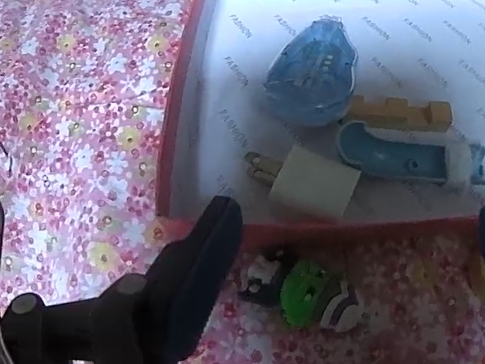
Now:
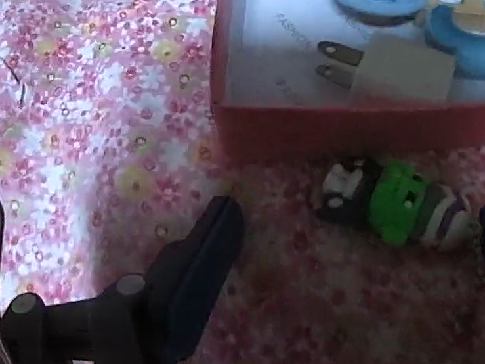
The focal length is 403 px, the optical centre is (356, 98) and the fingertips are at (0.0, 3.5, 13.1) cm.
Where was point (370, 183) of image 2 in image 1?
[284, 273]
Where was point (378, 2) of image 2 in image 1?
[301, 116]
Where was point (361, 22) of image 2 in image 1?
[293, 121]
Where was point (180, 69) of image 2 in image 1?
[139, 157]
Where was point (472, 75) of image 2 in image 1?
[383, 177]
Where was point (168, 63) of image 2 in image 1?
[130, 149]
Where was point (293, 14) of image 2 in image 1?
[235, 111]
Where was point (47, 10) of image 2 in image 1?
[28, 85]
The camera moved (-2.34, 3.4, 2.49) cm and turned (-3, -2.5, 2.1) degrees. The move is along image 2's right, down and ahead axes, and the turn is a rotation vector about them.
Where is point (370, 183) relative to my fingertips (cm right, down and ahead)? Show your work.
Match in image 1: (284, 273)
Lens distortion: too large to triangulate
Estimated depth ≈ 11.9 cm
Right of the camera = (x - centre x) * depth / focal length = (370 - 356) * 11.9 / 403 = 0.4 cm
Down from the camera = (y - centre y) * depth / focal length = (183 - 98) * 11.9 / 403 = 2.5 cm
Offset = (right, down, depth) - fingertips = (0.4, 2.5, 11.9) - (0.0, 3.5, 13.1) = (0.4, -1.0, -1.2) cm
Would closing now pinch that exact spot? maybe
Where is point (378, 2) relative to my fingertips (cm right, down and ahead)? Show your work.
Match in image 1: (301, 116)
Lens distortion: small
With the camera's turn undone = (301, 116) rotated by (3, 2.5, -2.1) degrees = (319, 97)
Shift in y = 97 - 2 = 95 px
Pixels from centre = 97 - 98 = -1 px
Depth = (focal length * move down - pixels from centre * move ahead) / shift = (403 * 3.4 - (-1) * 2.49) / 95 = (1370.2 - (-2.49)) / 95 = 1372.69 / 95 = 14.4 cm
Right of the camera = (x - centre x) * depth / focal length = (378 - 356) * 14.4 / 403 = 0.8 cm
Down from the camera = (y - centre y) * depth / focal length = (2 - 98) * 14.4 / 403 = -3.4 cm
Offset = (right, down, depth) - fingertips = (0.8, -3.4, 14.4) - (0.0, 3.5, 13.1) = (0.8, -6.9, 1.3) cm
Would closing now pinch that exact spot? no
